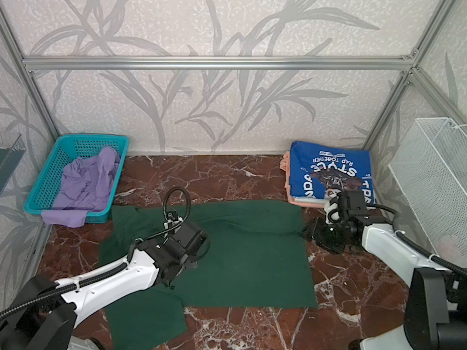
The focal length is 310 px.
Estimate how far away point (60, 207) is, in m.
1.063
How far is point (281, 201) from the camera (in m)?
1.092
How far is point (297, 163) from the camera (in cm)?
109.0
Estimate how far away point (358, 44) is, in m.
0.960
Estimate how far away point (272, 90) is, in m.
1.083
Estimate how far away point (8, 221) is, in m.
0.936
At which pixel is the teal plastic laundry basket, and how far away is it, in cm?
(44, 196), 103.9 cm
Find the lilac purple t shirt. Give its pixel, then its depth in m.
(87, 184), 1.122 m
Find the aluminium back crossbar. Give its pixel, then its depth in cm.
(381, 63), 96.9 cm
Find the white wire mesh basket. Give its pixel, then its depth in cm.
(463, 222), 79.1 cm
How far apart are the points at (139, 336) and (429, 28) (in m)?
1.170
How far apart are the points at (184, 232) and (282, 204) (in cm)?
51.8
